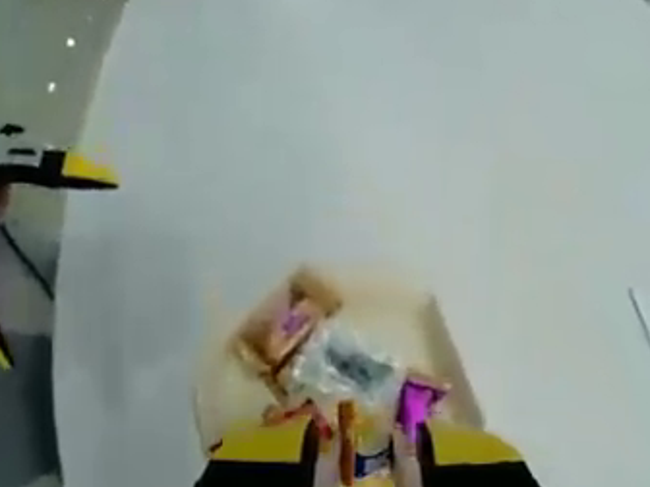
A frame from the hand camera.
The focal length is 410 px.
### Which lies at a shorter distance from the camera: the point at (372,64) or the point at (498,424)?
the point at (498,424)

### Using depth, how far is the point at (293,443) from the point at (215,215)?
336 mm

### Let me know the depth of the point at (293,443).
92 mm

